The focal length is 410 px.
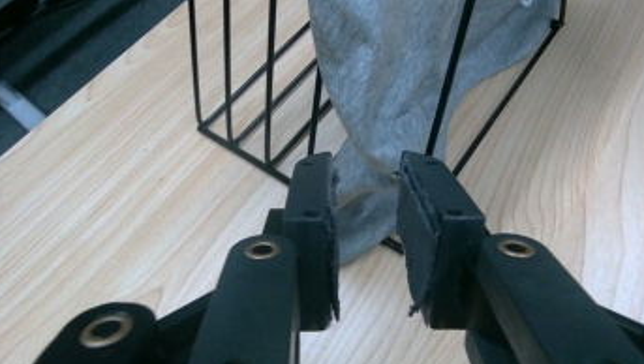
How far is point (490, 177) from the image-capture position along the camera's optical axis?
0.713 feet

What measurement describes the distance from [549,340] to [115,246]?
243 mm

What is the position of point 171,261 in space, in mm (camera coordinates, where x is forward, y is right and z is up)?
(229, -84, -45)

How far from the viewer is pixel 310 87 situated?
279 millimetres

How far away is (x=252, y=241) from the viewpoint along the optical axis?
0.078 meters

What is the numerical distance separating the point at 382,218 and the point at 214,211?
10.0cm

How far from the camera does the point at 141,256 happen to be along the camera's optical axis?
0.770 ft

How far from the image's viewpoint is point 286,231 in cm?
8.2

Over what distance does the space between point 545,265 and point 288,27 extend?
0.292 metres

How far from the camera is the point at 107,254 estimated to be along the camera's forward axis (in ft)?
0.787

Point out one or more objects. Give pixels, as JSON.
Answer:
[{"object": "cloth", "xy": [391, 60]}]

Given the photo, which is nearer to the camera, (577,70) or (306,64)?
(577,70)

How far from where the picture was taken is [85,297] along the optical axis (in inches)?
8.95

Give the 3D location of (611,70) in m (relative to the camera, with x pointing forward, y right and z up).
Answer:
(0.239, 0.174, 0.068)

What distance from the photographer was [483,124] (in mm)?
237

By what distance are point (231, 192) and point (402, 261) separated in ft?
0.359

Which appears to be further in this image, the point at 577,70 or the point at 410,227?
the point at 577,70

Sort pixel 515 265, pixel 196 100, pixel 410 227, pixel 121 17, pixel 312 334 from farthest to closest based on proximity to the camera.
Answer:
pixel 121 17
pixel 196 100
pixel 312 334
pixel 410 227
pixel 515 265
